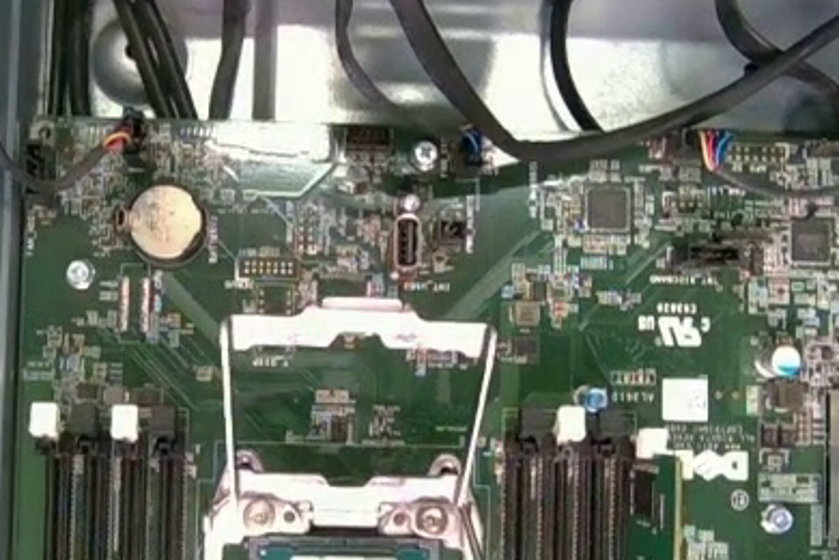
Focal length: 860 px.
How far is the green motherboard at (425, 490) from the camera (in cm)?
23.7
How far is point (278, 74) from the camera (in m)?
0.253
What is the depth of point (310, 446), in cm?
23.5
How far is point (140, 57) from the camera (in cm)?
24.6
